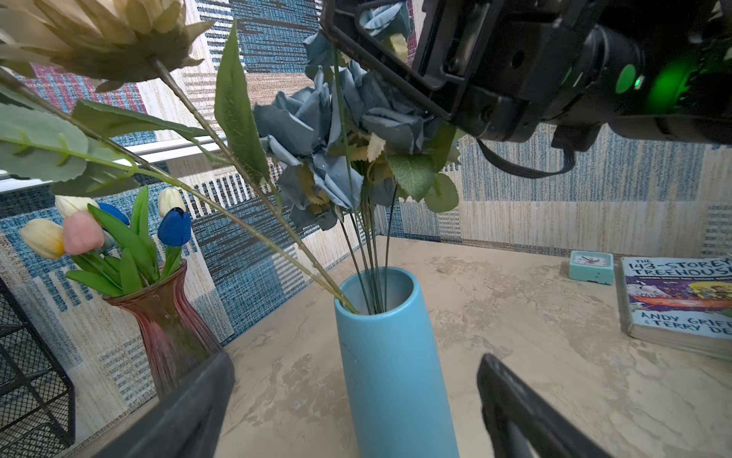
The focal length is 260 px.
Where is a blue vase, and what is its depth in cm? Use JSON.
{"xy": [392, 371], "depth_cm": 18.2}
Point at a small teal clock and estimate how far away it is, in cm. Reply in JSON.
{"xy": [591, 266], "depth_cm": 47.2}
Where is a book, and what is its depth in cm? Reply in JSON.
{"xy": [657, 317], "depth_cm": 35.2}
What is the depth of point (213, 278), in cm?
55.7
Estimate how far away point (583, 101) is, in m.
0.158
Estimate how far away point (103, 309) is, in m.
0.432
